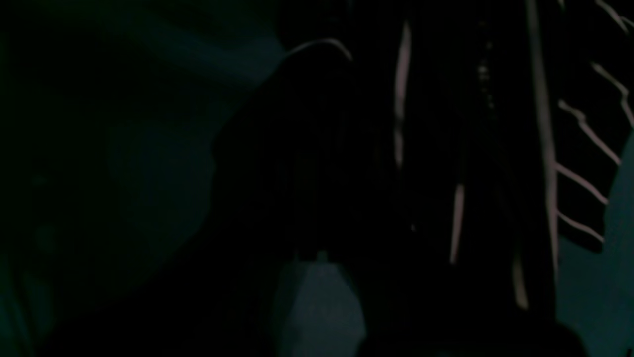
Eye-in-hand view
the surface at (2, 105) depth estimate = 7.6 cm.
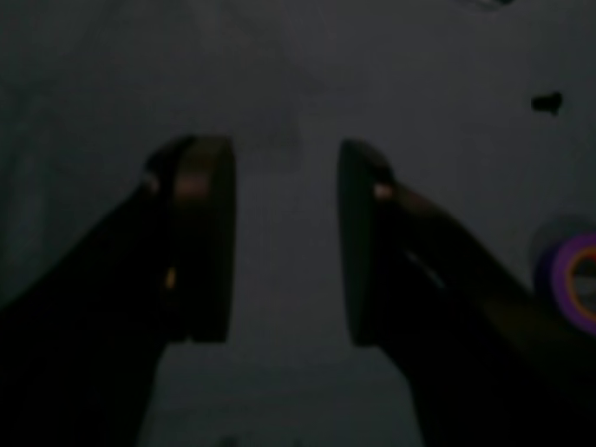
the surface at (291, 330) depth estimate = 22.9 cm.
